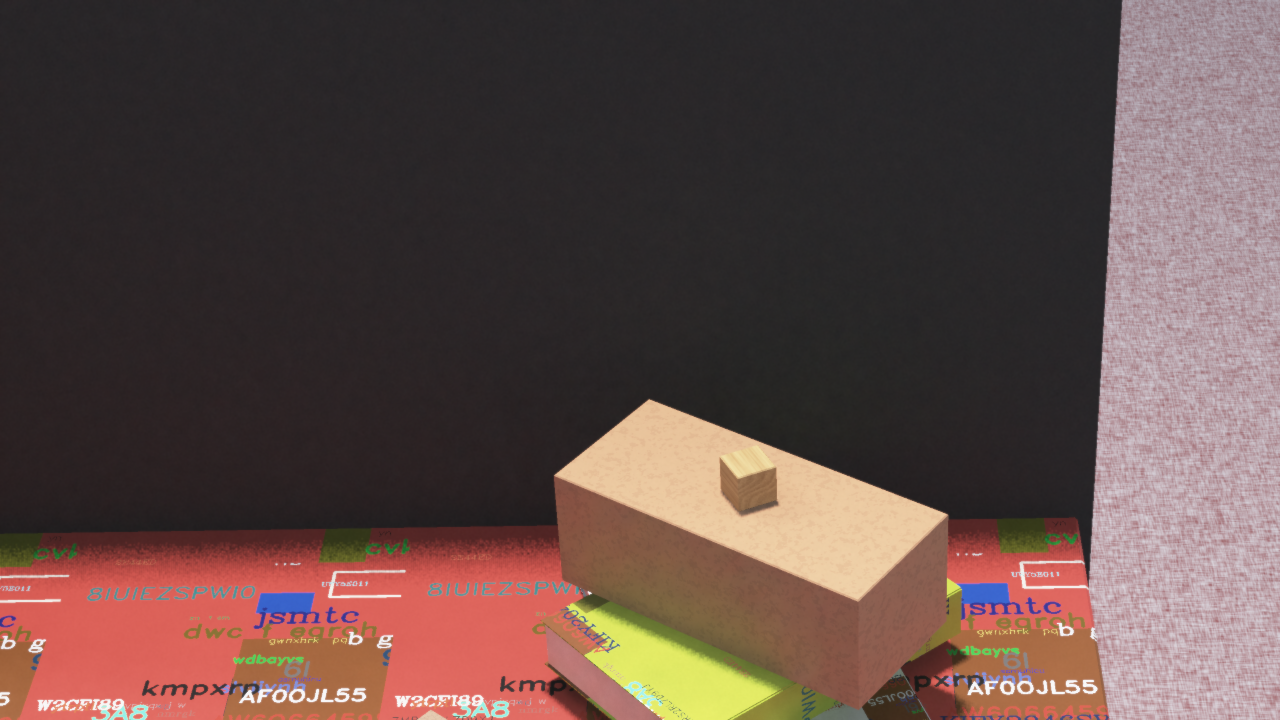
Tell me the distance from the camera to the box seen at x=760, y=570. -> 5.1 ft
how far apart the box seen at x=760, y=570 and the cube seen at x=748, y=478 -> 0.2 ft
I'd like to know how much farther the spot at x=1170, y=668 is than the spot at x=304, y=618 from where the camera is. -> 3.9 ft
